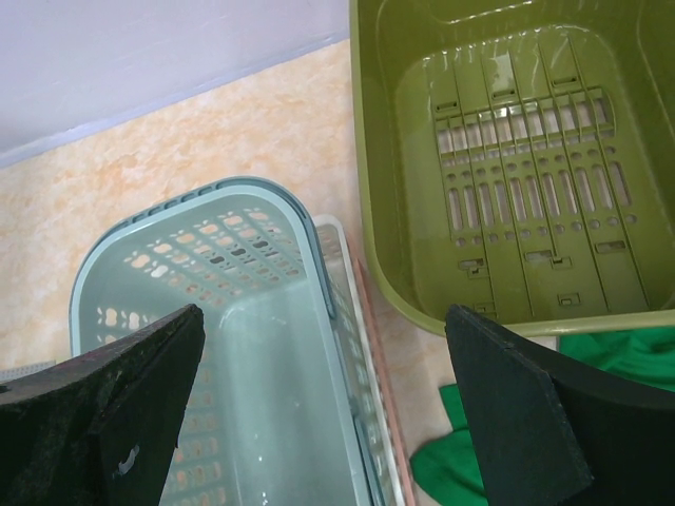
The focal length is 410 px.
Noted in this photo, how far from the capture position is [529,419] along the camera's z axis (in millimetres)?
88

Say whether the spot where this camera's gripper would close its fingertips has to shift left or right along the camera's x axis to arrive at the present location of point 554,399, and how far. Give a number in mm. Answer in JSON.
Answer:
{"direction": "right", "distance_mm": 46}

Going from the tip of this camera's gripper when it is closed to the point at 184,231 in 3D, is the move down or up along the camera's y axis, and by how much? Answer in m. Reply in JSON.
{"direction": "up", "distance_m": 0.040}

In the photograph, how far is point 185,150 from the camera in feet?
1.992

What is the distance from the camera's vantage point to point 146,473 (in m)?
0.102

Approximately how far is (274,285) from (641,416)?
39.4 cm

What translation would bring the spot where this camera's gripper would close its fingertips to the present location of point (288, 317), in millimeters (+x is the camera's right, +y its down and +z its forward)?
(-48, 44, 285)

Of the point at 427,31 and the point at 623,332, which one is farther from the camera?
the point at 427,31

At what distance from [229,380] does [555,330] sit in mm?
315

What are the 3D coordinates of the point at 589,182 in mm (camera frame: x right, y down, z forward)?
(251, -74, 409)

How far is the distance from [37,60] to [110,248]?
17.18 inches

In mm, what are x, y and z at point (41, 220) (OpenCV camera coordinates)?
(-471, -57, 651)

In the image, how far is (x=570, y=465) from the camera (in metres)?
0.074

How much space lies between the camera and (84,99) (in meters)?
0.633

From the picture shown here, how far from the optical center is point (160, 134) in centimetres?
63.2

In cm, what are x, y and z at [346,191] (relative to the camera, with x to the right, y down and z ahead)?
(1.1, -8.0, 50.8)

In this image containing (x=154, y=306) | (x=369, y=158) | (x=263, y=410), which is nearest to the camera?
(x=369, y=158)

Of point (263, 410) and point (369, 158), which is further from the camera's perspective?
point (263, 410)

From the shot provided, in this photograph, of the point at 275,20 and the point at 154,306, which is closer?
the point at 154,306

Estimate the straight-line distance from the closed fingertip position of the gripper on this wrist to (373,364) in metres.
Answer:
0.182

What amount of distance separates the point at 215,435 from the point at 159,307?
137 mm

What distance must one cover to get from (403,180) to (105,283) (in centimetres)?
31.2

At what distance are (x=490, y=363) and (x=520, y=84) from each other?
1.465 ft

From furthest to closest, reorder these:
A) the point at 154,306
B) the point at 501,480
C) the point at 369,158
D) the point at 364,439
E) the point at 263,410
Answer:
the point at 263,410, the point at 154,306, the point at 369,158, the point at 364,439, the point at 501,480

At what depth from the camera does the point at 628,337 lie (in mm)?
362

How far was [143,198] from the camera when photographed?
23.67 inches

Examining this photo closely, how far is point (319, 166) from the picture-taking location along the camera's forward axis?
1.742 feet
